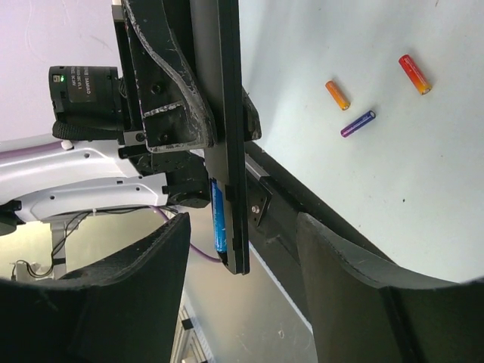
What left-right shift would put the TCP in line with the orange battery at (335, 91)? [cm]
Right: 10.9 centimetres.
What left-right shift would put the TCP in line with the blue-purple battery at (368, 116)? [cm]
Right: 13.5 centimetres.
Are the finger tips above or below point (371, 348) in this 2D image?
Above.
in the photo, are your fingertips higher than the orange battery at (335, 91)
No.
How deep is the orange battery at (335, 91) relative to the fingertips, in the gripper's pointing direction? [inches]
8.9 inches.
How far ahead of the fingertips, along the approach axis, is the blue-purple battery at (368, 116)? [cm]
17.5 centimetres.
